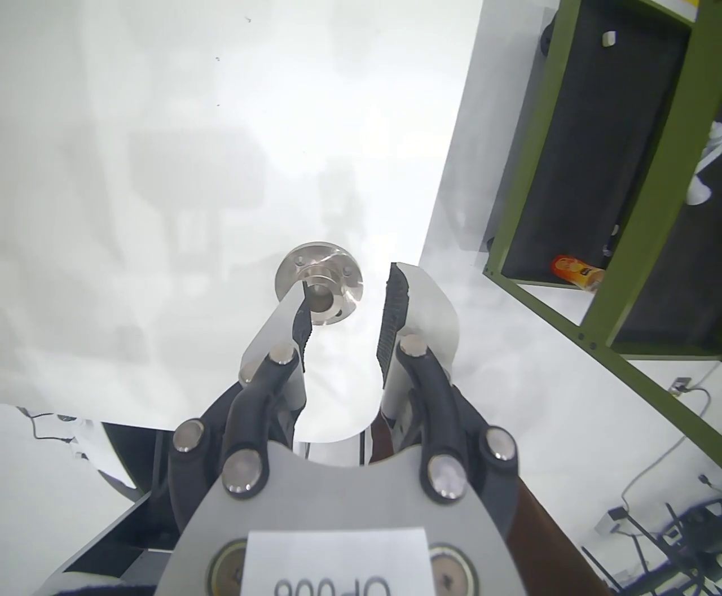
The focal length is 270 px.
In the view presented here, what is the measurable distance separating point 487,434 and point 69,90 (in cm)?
24.2

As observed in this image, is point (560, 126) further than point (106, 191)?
Yes

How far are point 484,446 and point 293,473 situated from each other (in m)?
0.05

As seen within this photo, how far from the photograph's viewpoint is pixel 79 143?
0.14 metres

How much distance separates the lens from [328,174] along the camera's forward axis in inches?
5.94

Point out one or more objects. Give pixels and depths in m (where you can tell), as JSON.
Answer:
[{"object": "orange can", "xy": [577, 270], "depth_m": 0.638}, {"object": "green-framed rack", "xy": [638, 185]}, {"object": "round metal flange", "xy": [330, 266], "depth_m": 0.164}]

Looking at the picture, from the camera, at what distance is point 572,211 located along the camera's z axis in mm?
644

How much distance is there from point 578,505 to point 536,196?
2037mm

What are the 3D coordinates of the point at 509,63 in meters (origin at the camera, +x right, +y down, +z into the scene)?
(0.386, -0.544, 0.617)

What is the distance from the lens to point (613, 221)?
26.03 inches

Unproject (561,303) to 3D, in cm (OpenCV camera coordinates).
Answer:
(72.0, 6.2, 89.2)

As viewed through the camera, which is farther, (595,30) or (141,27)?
(595,30)

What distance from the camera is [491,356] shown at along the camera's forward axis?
988 mm

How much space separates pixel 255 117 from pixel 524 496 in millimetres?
786

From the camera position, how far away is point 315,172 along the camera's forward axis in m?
0.15

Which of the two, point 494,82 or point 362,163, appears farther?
point 494,82

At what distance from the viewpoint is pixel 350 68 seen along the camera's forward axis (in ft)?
0.43

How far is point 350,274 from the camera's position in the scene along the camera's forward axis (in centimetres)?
16.7
